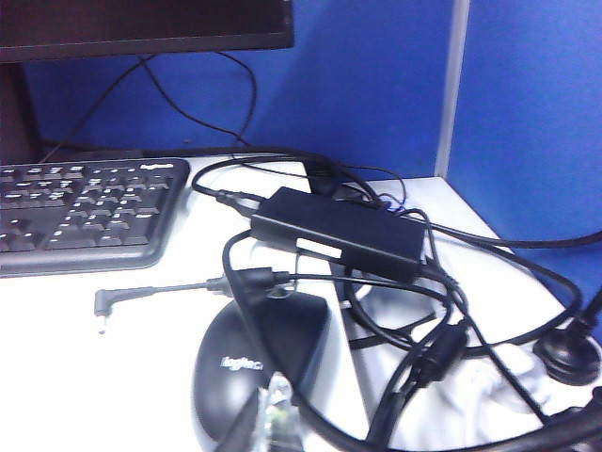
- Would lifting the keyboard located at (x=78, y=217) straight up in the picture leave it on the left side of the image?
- Yes
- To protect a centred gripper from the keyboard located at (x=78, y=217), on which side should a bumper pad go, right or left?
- Left
